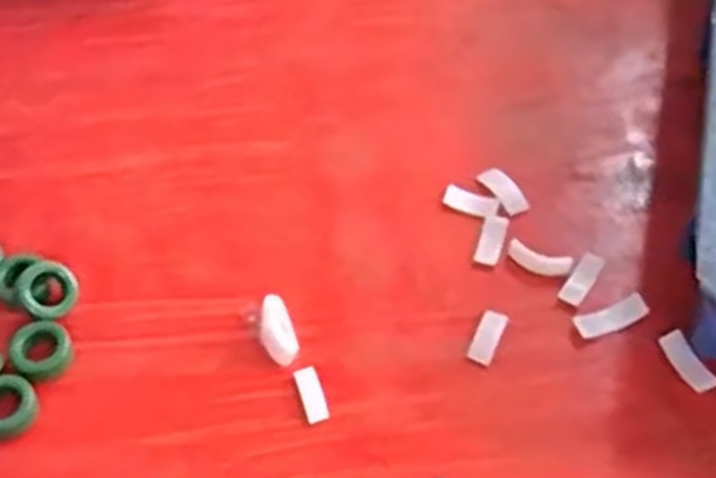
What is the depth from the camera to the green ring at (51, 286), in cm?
52.7
